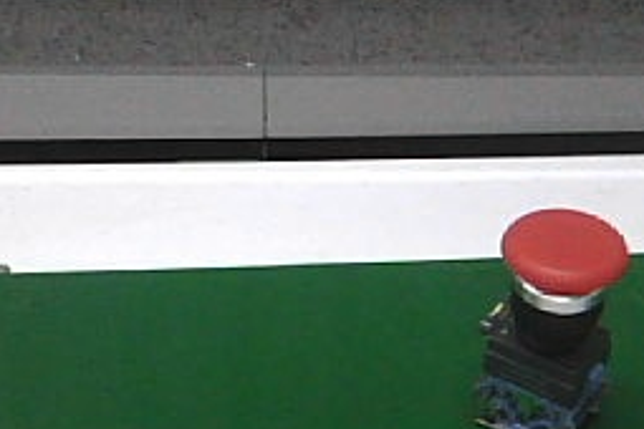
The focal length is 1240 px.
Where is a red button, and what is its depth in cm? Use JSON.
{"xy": [556, 251], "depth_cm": 36.9}
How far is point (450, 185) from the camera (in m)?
0.645
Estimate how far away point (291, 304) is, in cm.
46.2
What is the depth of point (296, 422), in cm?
41.7
